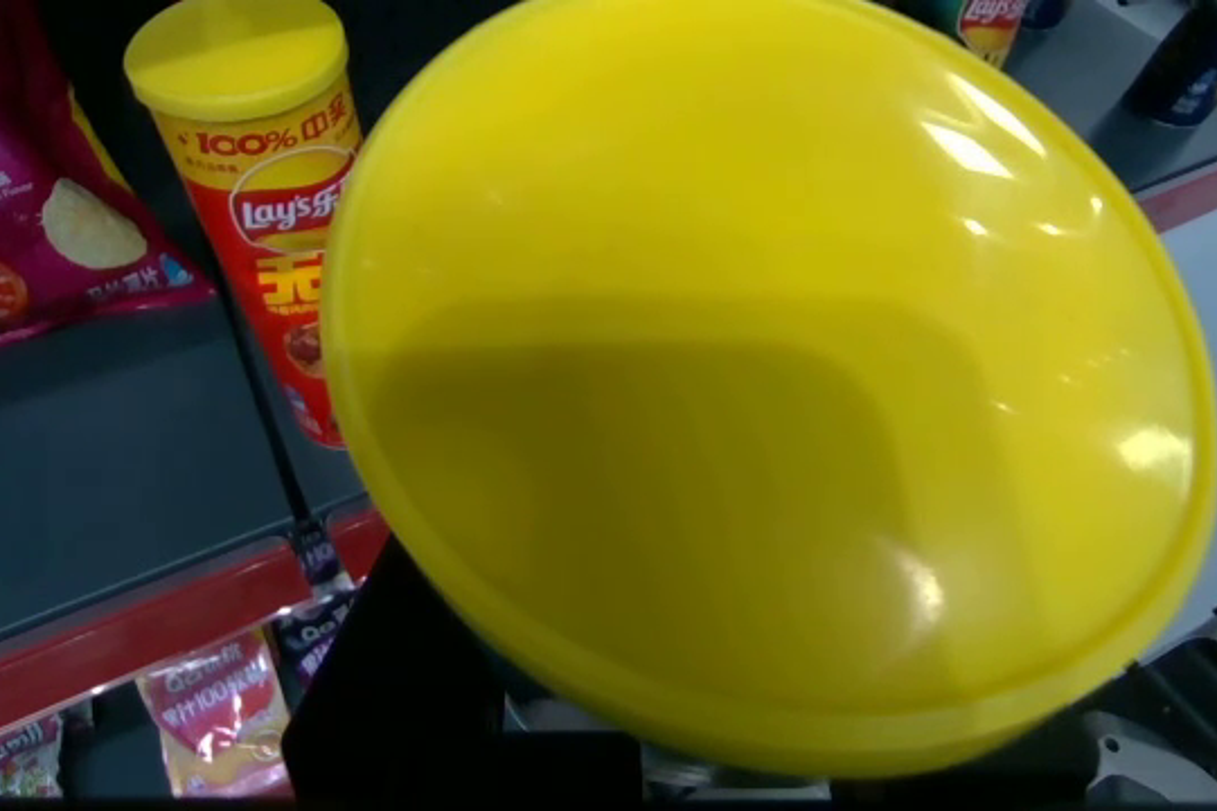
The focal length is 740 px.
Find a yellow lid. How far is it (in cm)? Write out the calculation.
Pixel: (231, 59)
Edge pixels: (125, 60), (345, 60)
Size in the image = 345 − 125 = 220 px
Real size ≈ 6.7 cm
Distance = focal length × real size / size in the image = 740 × 6.7 / 220 = 22.5 cm
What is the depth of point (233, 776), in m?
0.651
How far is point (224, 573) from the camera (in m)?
0.350
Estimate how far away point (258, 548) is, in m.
0.357
